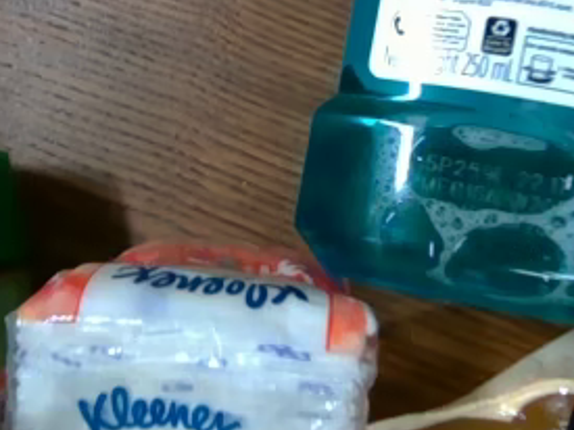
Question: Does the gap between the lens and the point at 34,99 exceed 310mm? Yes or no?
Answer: No

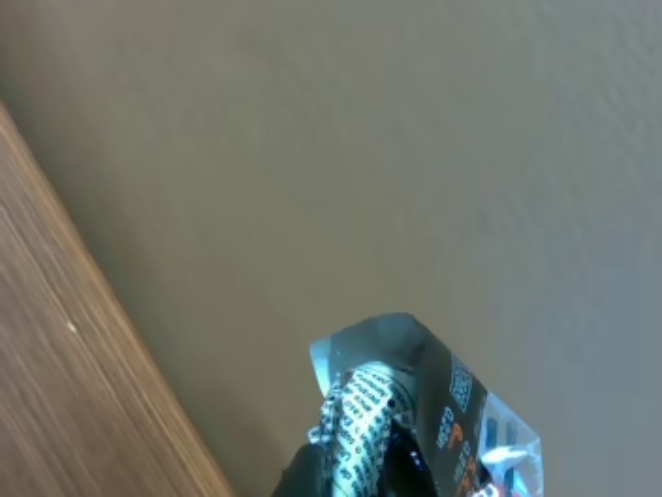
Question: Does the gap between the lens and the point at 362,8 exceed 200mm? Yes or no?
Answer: Yes

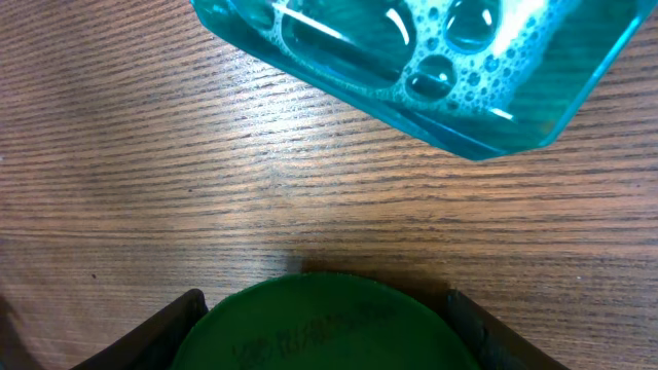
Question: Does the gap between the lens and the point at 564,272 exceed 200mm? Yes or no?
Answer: No

